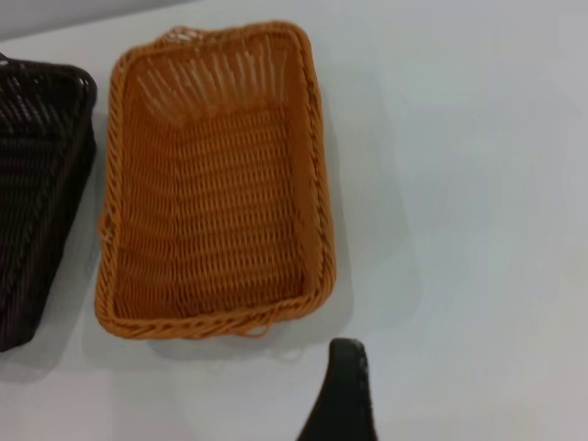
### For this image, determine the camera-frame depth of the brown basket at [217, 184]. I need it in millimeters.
The depth is 574mm.

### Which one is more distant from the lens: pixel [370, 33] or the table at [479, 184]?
pixel [370, 33]

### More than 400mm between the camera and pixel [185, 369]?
yes

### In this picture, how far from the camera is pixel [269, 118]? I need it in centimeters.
Its depth is about 59.8cm.

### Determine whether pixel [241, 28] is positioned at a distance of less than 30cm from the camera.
no

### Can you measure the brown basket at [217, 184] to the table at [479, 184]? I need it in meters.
Straight line: 0.257m.

